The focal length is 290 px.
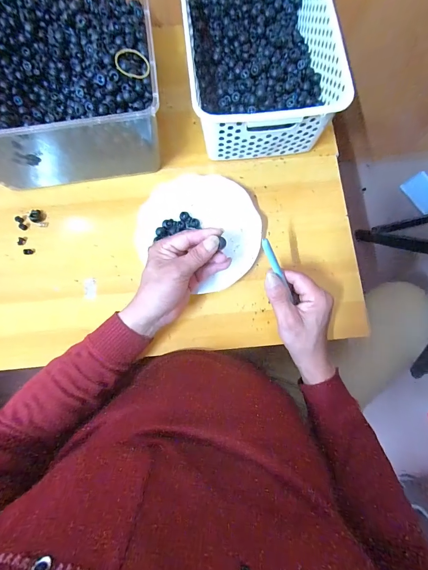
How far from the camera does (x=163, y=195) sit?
0.45 metres

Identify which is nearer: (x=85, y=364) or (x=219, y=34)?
(x=85, y=364)

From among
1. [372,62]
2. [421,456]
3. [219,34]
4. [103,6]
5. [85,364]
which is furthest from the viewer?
[372,62]

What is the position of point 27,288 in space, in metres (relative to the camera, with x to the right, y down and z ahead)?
(-0.297, 0.006, 0.457)

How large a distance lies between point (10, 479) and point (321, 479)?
1.160ft

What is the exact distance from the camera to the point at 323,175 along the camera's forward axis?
0.47m

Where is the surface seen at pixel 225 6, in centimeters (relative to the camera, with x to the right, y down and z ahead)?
(1.9, -43.9, 45.3)

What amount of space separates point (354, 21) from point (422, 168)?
541 mm

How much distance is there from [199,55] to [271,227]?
29.2 centimetres

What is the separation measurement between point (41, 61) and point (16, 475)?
55.9 cm

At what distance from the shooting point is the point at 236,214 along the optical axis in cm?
44.2

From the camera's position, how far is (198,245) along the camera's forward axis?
0.35m

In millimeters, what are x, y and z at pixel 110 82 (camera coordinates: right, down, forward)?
(-138, -272, 385)

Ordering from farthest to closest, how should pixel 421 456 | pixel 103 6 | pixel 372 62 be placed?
pixel 372 62, pixel 421 456, pixel 103 6

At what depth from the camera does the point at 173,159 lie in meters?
0.49

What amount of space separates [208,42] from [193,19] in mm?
47

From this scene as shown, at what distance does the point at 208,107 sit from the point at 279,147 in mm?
122

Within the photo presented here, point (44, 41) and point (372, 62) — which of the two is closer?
point (44, 41)

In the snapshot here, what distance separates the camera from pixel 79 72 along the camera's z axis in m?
0.42

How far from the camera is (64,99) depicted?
1.453 ft

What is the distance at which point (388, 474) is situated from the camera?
351 millimetres

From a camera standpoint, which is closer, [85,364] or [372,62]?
[85,364]

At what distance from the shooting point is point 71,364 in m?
0.33
